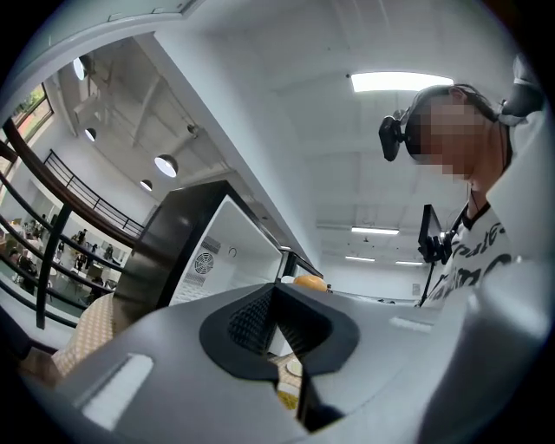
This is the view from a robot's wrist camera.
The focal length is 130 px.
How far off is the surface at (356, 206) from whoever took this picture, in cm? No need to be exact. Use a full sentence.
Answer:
The depth of the surface at (356, 206) is 366 cm.
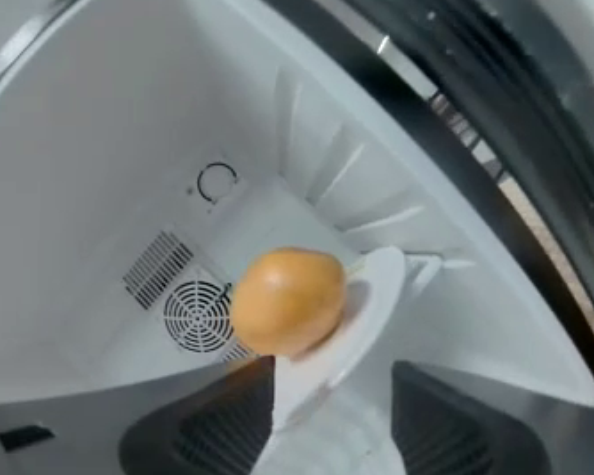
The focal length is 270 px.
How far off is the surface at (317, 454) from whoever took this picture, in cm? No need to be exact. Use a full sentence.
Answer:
The depth of the surface at (317, 454) is 28 cm.
